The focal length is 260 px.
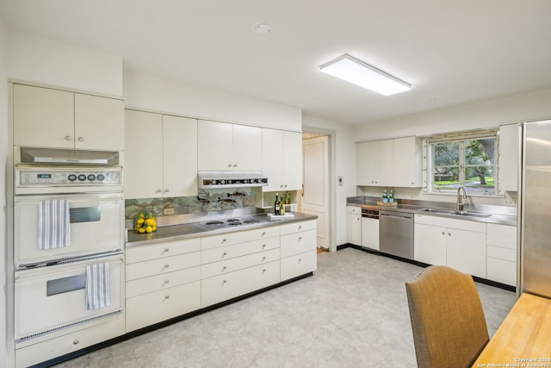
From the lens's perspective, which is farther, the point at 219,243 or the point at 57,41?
the point at 219,243

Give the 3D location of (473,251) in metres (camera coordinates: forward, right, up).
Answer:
(3.65, 2.80, -0.95)

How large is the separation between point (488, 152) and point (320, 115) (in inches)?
108

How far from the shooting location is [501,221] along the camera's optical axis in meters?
3.38

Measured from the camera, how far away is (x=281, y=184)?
153 inches

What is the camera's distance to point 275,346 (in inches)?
91.0

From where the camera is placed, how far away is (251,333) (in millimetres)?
2494

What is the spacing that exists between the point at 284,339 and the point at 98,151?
239 centimetres

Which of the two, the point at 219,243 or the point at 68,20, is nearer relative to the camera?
the point at 68,20

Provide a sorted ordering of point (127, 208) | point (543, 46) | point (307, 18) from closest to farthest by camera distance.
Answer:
point (307, 18) → point (543, 46) → point (127, 208)

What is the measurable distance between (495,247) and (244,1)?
4.14m

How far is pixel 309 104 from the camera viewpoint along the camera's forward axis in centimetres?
393

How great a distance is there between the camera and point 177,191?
2.97 meters

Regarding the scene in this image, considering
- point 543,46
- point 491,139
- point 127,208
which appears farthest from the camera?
point 491,139

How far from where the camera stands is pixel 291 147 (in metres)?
4.00

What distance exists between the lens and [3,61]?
183 cm

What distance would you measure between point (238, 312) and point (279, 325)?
52cm

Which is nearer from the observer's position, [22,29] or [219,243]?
[22,29]

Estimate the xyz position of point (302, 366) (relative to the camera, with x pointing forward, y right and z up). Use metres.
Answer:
(2.07, 0.22, -1.47)

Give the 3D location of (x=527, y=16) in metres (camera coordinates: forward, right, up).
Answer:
(1.78, 1.74, 1.16)

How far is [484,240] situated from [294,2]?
12.7 feet

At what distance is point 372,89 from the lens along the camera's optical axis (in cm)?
306

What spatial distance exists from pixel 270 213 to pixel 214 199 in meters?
0.97
